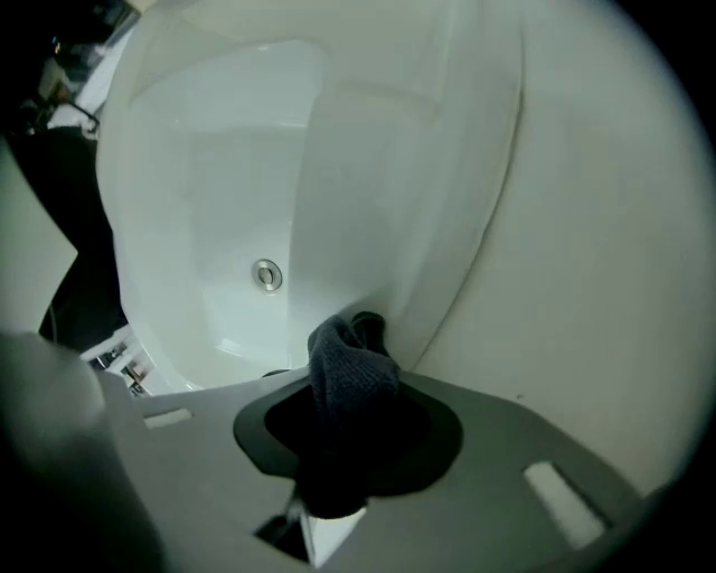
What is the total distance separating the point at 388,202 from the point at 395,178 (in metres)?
0.017

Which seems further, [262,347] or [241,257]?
[262,347]

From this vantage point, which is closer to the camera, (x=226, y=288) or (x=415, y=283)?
(x=415, y=283)

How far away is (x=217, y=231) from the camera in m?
0.254

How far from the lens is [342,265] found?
0.439 feet

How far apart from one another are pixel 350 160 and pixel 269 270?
0.242m

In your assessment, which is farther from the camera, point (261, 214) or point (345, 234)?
point (261, 214)

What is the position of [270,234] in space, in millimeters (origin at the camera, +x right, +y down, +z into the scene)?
(-136, -76, 249)

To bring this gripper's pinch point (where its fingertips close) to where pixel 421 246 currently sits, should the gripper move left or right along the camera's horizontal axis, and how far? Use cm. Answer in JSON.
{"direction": "right", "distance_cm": 5.5}

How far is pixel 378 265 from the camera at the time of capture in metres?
0.131

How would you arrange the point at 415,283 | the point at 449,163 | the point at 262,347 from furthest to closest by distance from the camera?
the point at 262,347
the point at 415,283
the point at 449,163

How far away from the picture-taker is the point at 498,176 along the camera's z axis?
79mm

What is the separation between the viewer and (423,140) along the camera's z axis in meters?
0.090

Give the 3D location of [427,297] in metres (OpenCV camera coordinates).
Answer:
(0.056, 0.012, 0.123)

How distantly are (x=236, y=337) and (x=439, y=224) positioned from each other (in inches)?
18.50

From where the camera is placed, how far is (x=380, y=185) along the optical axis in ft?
0.354

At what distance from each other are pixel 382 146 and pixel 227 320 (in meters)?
0.447

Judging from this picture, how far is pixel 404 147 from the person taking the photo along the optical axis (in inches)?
3.74

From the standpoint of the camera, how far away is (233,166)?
0.198 m

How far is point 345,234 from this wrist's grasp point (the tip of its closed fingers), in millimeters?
91

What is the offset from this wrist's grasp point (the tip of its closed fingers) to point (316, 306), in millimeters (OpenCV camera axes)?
(-28, -31, 43)

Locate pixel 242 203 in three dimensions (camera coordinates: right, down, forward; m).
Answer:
(-0.182, -0.127, 0.228)

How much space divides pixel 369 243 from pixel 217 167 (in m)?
0.293

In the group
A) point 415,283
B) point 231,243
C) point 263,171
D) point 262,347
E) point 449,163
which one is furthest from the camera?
point 262,347

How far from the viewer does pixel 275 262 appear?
0.272m

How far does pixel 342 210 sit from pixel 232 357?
1.580 feet

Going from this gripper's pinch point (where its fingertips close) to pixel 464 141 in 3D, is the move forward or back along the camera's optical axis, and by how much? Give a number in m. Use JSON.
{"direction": "back", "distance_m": 0.029}
